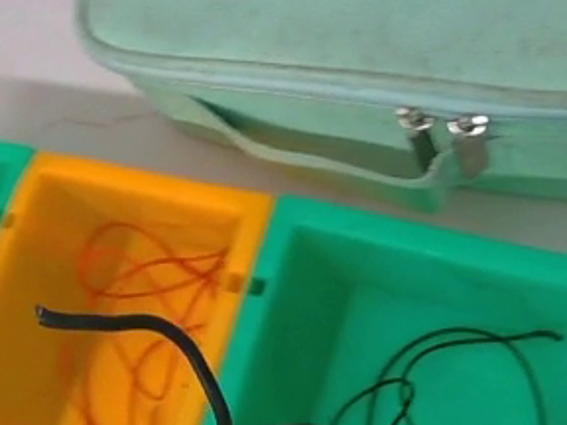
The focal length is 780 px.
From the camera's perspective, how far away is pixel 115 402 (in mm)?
357

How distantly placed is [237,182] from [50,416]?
145 mm

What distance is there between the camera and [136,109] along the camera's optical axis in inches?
16.56

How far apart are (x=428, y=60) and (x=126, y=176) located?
0.124 metres

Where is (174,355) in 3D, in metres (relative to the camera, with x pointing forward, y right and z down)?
(0.354, -0.051, 0.066)

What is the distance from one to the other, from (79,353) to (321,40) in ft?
0.626

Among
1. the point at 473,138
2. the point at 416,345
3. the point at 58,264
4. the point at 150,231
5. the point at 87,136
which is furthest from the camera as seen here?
the point at 87,136

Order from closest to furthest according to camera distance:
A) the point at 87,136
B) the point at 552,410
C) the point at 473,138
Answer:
the point at 473,138 → the point at 552,410 → the point at 87,136

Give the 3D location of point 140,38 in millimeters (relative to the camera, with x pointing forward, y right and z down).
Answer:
(316, -59, -71)

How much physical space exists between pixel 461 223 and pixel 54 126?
0.782ft

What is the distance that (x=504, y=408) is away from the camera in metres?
0.299

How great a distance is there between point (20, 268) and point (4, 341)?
32 mm

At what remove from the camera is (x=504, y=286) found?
259 millimetres

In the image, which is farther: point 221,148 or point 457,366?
point 221,148

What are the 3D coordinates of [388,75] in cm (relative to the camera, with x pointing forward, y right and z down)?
(27.1, 3.5, -4.6)

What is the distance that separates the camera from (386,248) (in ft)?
0.867

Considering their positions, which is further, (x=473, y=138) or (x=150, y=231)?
(x=150, y=231)

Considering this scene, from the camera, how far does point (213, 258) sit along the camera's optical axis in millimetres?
363

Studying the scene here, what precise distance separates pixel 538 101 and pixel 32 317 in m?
0.224

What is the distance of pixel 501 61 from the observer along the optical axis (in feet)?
0.842

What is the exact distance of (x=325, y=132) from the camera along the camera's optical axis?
30.1cm

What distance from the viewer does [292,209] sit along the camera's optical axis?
0.275 meters

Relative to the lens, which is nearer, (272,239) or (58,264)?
(272,239)
